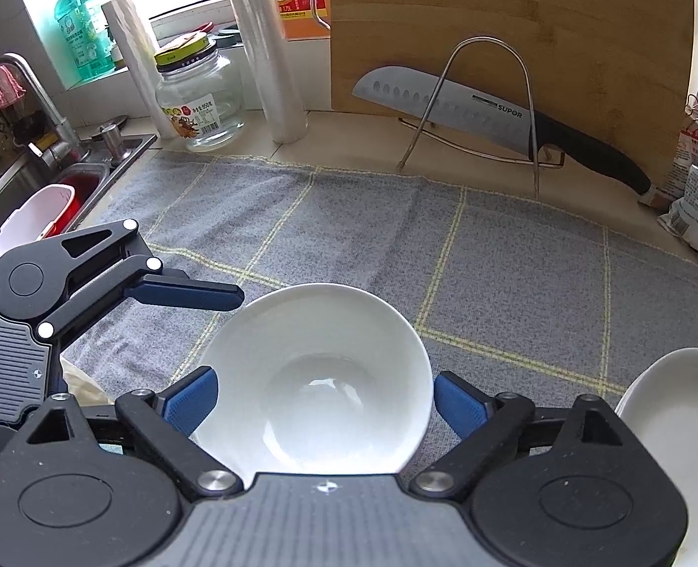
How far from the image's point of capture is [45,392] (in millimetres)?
100

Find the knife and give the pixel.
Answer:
(464, 106)

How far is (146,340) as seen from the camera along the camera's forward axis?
0.282 meters

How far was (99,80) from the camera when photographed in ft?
1.711

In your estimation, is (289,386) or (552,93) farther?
(552,93)

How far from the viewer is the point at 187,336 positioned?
281mm

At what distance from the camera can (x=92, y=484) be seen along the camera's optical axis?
44 millimetres

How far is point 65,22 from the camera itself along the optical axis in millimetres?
435

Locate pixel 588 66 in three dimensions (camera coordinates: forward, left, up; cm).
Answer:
(23.0, -21.1, 18.7)

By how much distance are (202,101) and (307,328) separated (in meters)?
0.356

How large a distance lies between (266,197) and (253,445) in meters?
0.268

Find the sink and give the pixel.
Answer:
(66, 180)

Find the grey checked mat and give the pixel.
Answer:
(389, 224)

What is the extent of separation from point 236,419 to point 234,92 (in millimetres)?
413

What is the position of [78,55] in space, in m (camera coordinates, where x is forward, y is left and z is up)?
(0.504, 0.551, 0.481)

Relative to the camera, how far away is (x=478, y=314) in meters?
0.262

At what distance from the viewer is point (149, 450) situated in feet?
0.204

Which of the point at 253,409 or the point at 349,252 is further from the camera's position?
the point at 349,252

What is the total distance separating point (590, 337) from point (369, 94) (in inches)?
11.48

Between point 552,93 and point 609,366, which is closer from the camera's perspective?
point 609,366
